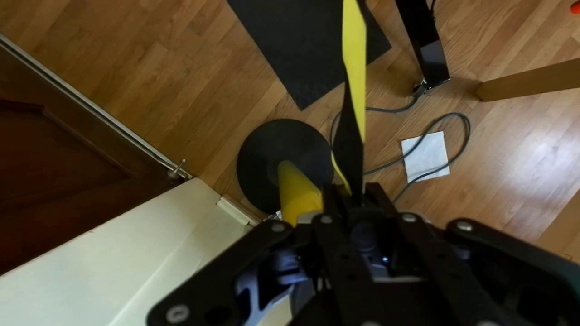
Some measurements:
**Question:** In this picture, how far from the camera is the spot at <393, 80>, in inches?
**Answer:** 48.3 inches

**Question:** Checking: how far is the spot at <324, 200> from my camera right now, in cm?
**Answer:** 14.7 centimeters

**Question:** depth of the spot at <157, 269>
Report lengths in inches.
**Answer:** 21.7 inches

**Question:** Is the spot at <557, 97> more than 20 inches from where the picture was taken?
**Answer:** Yes

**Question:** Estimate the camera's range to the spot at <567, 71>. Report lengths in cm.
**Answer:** 86.6 centimeters

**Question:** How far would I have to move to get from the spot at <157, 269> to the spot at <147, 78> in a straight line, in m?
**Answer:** 0.839 meters

